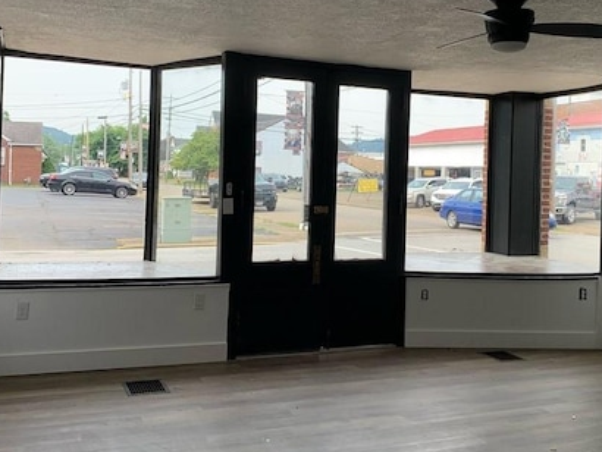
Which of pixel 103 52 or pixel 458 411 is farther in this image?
pixel 103 52

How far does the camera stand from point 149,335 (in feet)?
16.9

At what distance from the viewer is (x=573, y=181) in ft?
20.7

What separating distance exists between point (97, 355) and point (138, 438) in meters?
1.40

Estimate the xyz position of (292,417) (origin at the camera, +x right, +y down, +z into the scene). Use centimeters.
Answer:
(-4, 106, 408)

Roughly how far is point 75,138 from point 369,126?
2.23 m

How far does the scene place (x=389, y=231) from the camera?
5.77 metres

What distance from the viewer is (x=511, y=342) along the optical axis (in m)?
5.78

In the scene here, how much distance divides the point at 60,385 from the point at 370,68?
10.3 ft

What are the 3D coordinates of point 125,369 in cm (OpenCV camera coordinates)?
(-118, 96, 504)

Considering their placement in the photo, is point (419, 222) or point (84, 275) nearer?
point (84, 275)

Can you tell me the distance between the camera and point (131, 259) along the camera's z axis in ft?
19.0

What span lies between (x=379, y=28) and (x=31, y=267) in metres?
3.02

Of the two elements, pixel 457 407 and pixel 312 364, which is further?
pixel 312 364

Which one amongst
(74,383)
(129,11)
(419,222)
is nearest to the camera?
(129,11)

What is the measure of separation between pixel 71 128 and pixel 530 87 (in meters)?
3.88

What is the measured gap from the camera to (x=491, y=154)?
269 inches

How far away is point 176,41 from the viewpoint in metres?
4.79

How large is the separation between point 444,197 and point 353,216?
4.85ft

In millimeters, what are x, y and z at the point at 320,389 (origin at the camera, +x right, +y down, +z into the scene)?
(131, 1030, 4625)

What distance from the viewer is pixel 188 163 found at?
5578 mm

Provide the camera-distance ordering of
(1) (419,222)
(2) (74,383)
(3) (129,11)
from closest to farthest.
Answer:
(3) (129,11)
(2) (74,383)
(1) (419,222)

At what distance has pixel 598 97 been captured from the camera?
5.98m
